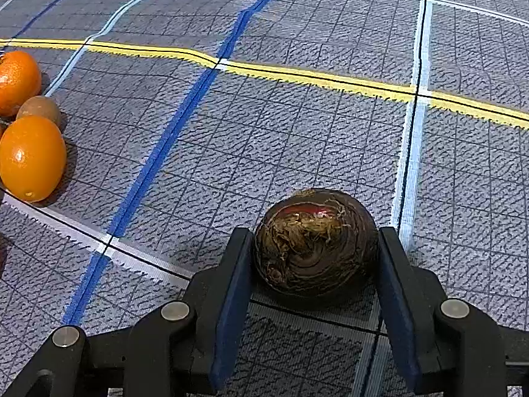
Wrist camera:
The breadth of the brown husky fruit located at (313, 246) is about 1.4in.
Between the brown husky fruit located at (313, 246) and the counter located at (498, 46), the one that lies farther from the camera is the counter.
